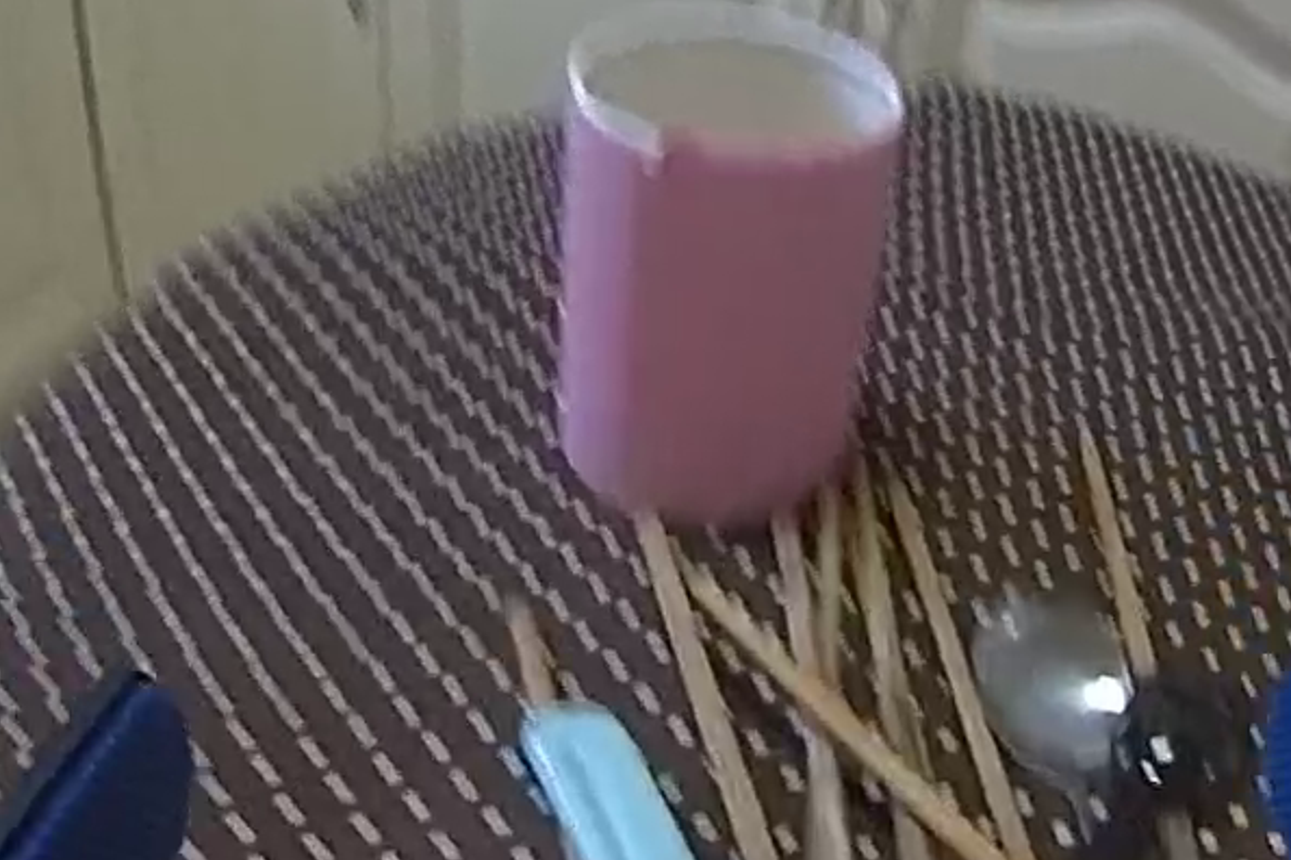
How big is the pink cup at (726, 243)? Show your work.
Actual size ≈ 13.2 cm
Edge pixels: (711, 525), (740, 7)
Apparent size = √((740 − 711)² + (525 − 7)²) = 519 px
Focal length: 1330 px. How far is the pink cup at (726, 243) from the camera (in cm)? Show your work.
Distance from the camera = focal length × actual size / apparent size = 1330 × 13.2 / 519 = 33.8 cm
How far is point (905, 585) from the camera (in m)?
0.325
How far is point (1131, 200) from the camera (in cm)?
49.9
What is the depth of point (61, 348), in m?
1.250
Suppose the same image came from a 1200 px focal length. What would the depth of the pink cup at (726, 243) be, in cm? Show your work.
Distance from the camera = focal length × actual size / apparent size = 1200 × 13.2 / 519 = 30.5 cm
